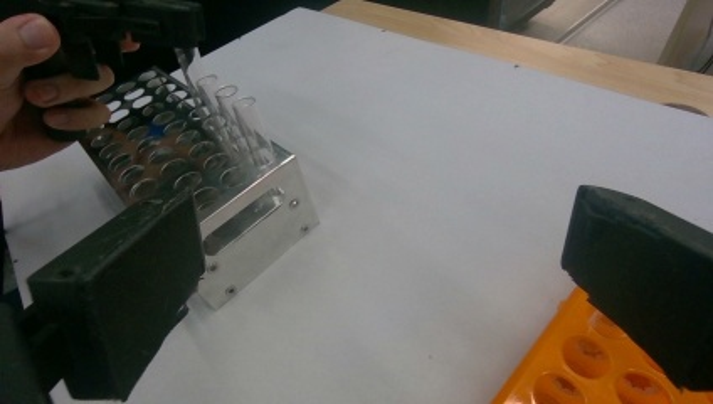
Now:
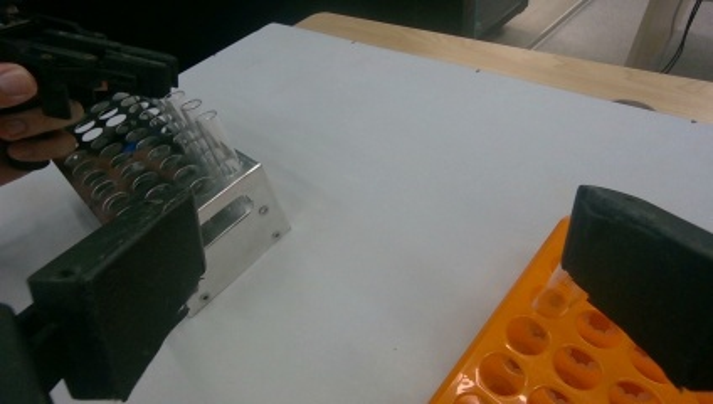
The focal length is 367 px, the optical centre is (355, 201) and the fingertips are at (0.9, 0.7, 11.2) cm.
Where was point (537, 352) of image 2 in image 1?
[595, 375]
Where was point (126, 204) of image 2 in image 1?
[154, 191]
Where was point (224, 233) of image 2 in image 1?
[253, 225]
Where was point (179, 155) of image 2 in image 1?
[208, 142]
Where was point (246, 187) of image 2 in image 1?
[278, 179]
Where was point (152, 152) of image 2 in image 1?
[180, 137]
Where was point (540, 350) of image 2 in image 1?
[599, 374]
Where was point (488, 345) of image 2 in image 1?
[543, 364]
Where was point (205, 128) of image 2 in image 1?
[240, 116]
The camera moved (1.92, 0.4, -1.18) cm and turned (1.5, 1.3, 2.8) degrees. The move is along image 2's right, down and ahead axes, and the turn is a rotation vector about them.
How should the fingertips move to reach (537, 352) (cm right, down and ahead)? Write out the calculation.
In image 1: (595, 375)
Lens distortion: small
Corrected for the turn = (595, 375) rotated by (-1.5, -1.3, -2.8) degrees = (595, 372)
Parallax in x = 595 − 537 = 58 px
Pixels from centre = 595 − 355 = 240 px
Depth = (focal length × move right − pixels from centre × move ahead) / parallax = (367 × 1.92 − 240 × (-1.18)) / 58 = (704.64 − (-283.2)) / 58 = 987.84 / 58 = 17.0 cm
Right of the camera = (x − centre x) × depth / focal length = (537 − 355) × 17.0 / 367 = 8.4 cm
Down from the camera = (y − centre y) × depth / focal length = (352 − 201) × 17.0 / 367 = 7.0 cm
Offset = (right, down, depth) − fingertips = (8.4, 7.0, 17.0) − (0.9, 0.7, 11.2) = (7.5, 6.3, 5.8) cm
If I closed now, would that point be between the fingertips? no
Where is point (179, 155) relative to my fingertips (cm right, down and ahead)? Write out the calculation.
In image 1: (208, 142)
Lens distortion: small, but there's too little parallax to triangulate reliably
Estimated depth ≈ 28.0 cm
Right of the camera ≈ -13.6 cm
Down from the camera ≈ -3.5 cm
Offset = (right, down, depth) − fingertips = (-13.6, -3.5, 28.0) − (0.9, 0.7, 11.2) = (-14.5, -4.2, 16.8) cm
If I closed now, would that point be between the fingertips? no
